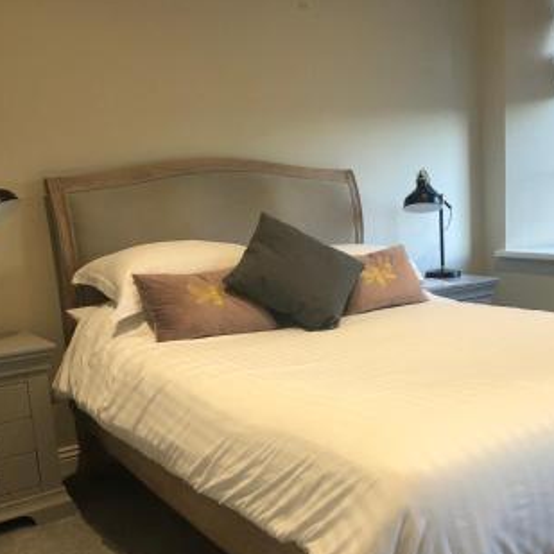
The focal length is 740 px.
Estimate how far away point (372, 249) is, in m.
3.182
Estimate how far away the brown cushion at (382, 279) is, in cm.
296.5
